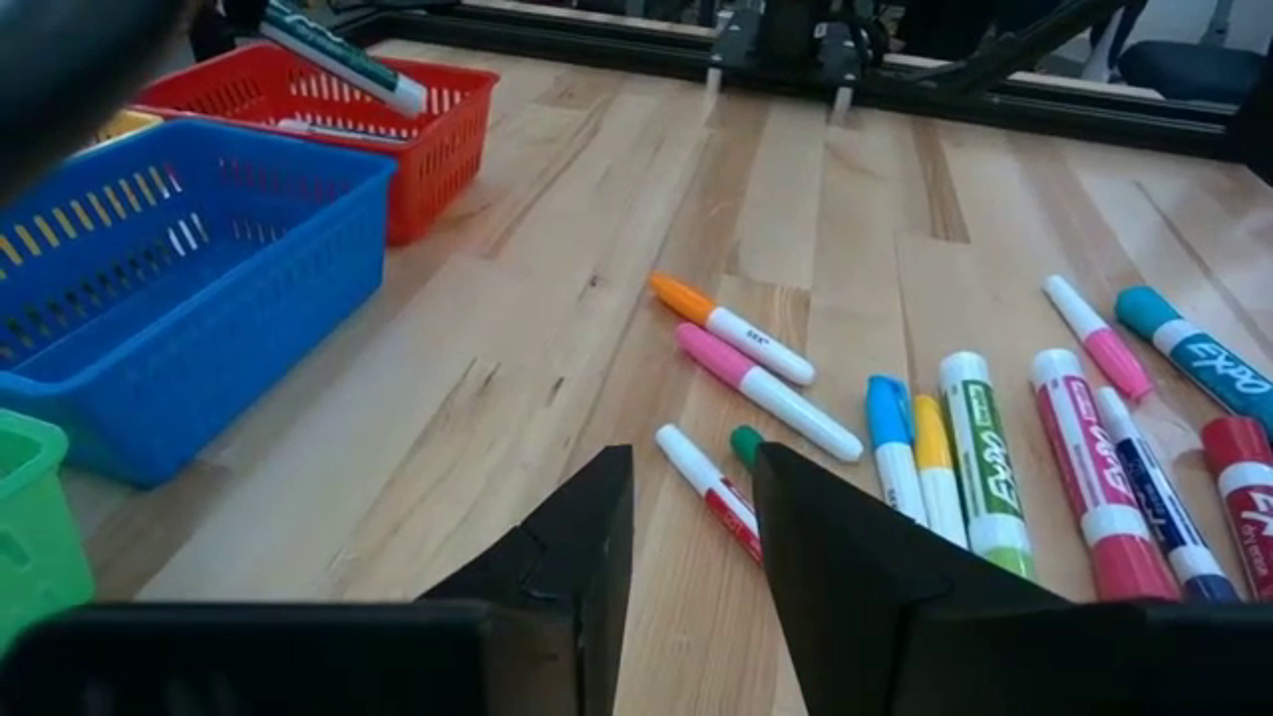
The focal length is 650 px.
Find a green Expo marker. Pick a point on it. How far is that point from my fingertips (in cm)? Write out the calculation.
Where the fingertips would meet: at (700, 476), depth ~ 11.0 cm
Green Expo marker: at (987, 486), depth ~ 20.5 cm
Ahead = object depth - fingertip depth = 20.5 - 11.0 = 9.5 cm
Right of the fingertips ~ 10.1 cm
Down from the fingertips ~ 2.0 cm
Distance = sqrt(ahead**2 + right**2 + down**2) = sqrt(9.5**2 + 10.1**2 + 2.0**2) = 14.0 cm
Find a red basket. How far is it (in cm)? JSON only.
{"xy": [253, 88], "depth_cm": 37.0}
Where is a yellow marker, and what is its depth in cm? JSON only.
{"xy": [939, 486], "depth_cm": 21.1}
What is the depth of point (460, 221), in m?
0.34
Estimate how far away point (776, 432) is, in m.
0.24
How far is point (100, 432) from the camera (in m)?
0.17
